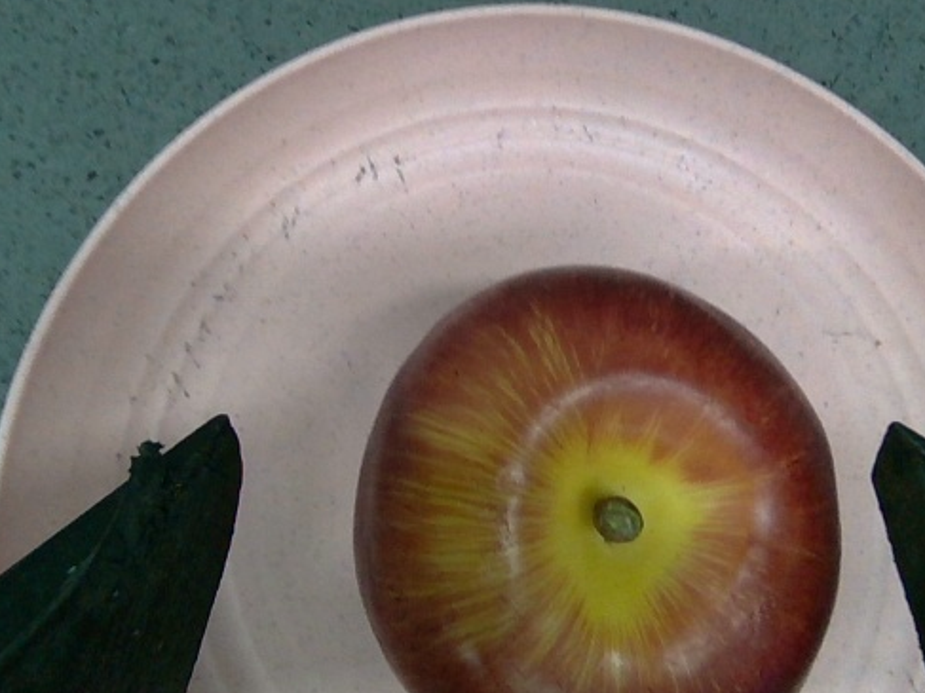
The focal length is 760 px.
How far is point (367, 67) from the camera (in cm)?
17.9
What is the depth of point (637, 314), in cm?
11.1
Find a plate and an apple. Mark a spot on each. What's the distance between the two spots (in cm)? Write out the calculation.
Plate: at (432, 156), depth ≈ 18.9 cm
Apple: at (597, 515), depth ≈ 10.2 cm
Difference across the image ≈ 7.1 cm
Depth difference = 18.9 − 10.2 = 8.7 cm
Distance = √(difference across the image² + depth difference²) = √(7.1² + 8.7²) = 11.2 cm
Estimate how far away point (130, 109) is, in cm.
20.2
